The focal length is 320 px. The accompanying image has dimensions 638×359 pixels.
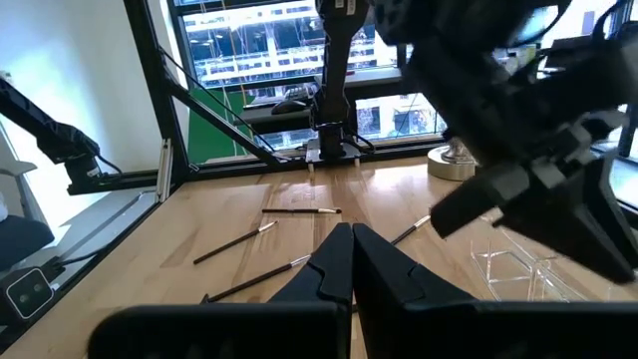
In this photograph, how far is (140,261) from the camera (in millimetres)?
456

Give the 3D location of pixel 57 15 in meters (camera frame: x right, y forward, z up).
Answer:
(-2.137, 2.554, 1.315)

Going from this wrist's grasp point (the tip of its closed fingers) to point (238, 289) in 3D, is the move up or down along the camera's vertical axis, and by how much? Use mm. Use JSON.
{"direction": "down", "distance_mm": 109}

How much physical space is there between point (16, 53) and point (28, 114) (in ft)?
8.167

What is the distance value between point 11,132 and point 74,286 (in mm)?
2703

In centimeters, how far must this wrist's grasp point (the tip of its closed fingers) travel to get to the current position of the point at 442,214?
10.6

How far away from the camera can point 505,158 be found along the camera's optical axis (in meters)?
0.213

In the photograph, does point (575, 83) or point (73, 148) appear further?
point (73, 148)

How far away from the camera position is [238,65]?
3.369 m

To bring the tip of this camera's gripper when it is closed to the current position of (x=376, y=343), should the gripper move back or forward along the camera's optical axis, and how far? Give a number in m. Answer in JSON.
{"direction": "back", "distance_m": 0.033}

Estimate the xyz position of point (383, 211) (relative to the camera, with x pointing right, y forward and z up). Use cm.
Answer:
(9.3, 51.9, -5.0)

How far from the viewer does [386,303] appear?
67 millimetres

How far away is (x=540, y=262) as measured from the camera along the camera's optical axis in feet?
1.186

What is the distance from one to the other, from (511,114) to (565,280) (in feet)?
0.756

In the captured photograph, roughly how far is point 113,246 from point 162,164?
0.243 metres

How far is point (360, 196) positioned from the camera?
1.907ft

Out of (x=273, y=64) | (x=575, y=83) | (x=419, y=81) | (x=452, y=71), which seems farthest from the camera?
(x=273, y=64)

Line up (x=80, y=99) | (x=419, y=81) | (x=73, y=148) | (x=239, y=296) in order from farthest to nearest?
1. (x=80, y=99)
2. (x=73, y=148)
3. (x=239, y=296)
4. (x=419, y=81)

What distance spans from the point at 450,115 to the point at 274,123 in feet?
2.673

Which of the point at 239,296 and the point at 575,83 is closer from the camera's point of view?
the point at 575,83

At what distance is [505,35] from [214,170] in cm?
69.2

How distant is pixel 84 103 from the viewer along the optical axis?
9.147ft

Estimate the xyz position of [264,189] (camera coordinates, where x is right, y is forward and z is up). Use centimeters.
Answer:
(-12.4, 66.3, -1.9)

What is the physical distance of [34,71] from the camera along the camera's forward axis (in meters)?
2.431

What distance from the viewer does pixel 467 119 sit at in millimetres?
227

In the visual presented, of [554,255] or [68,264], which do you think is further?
[68,264]

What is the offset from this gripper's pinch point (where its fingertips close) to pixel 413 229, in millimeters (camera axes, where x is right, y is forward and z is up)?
(114, 348, -51)
